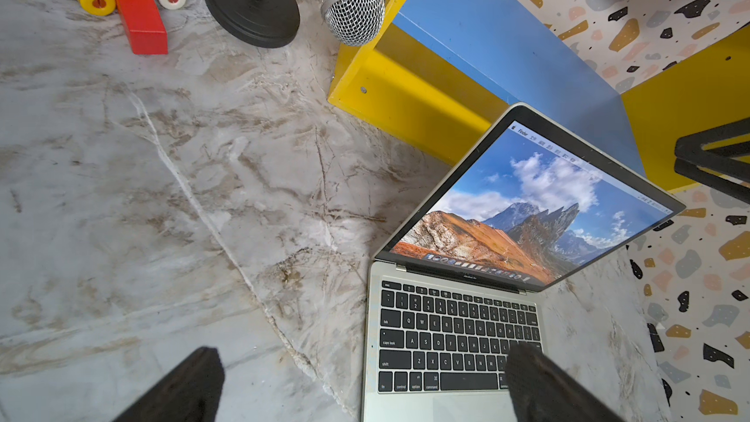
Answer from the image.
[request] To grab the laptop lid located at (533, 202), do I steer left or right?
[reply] right
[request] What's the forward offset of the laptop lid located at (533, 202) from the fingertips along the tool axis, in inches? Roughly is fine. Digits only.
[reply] 7
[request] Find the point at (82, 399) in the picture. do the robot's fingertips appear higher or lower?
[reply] higher
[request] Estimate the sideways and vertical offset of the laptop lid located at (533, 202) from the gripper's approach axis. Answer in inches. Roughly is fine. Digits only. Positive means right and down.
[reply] [6, 2]
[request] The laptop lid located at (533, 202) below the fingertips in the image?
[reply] no
